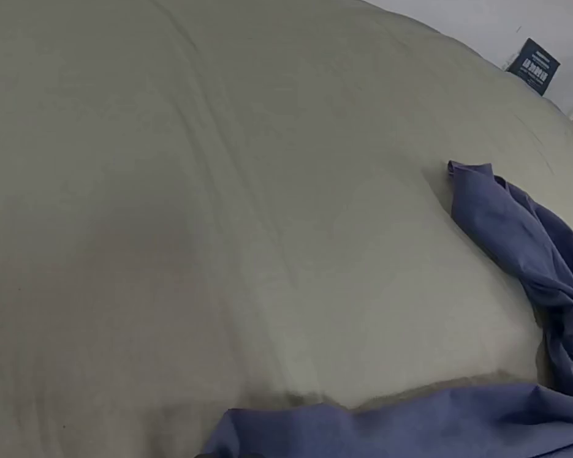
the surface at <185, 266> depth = 15.4 cm.
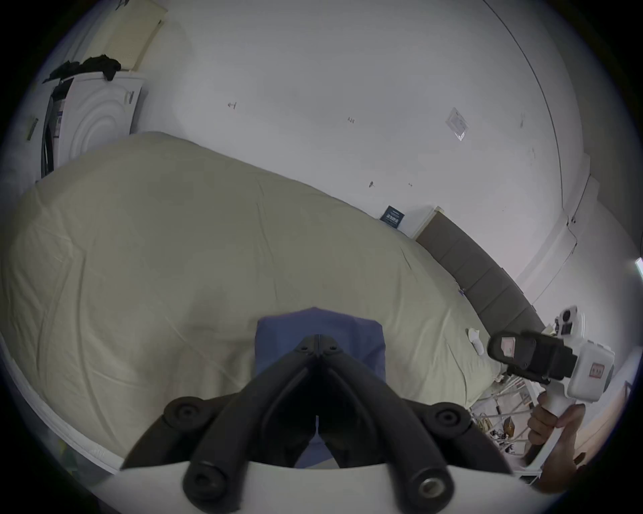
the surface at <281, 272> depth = 37.8 cm.
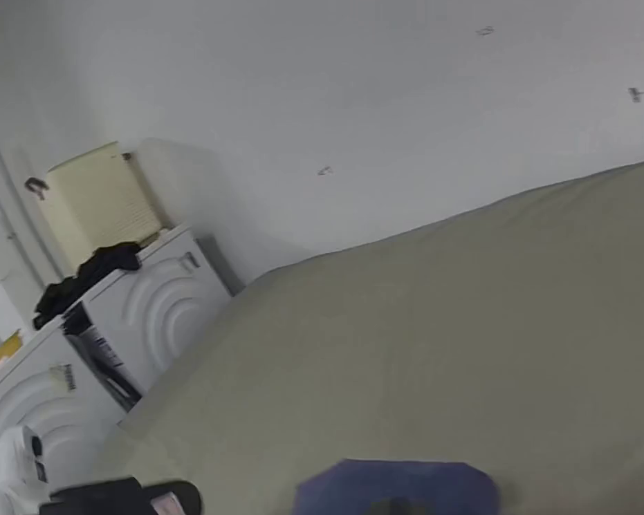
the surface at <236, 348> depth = 96.4 cm.
